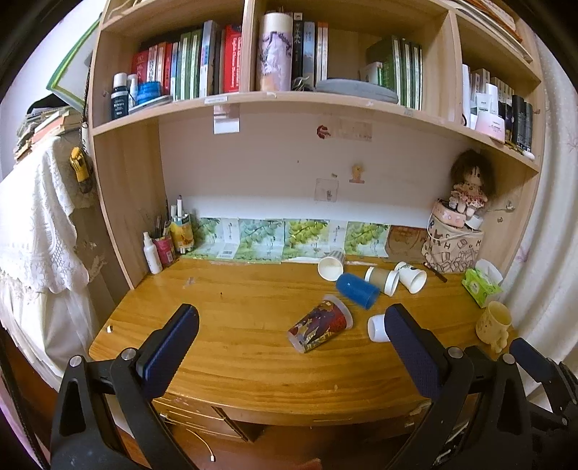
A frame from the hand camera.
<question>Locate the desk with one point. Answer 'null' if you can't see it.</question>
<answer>[223, 346]</answer>
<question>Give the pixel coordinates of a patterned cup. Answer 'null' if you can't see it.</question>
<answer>[320, 323]</answer>
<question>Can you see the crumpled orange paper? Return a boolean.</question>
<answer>False</answer>
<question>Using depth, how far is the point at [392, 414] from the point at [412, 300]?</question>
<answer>0.318 m</answer>
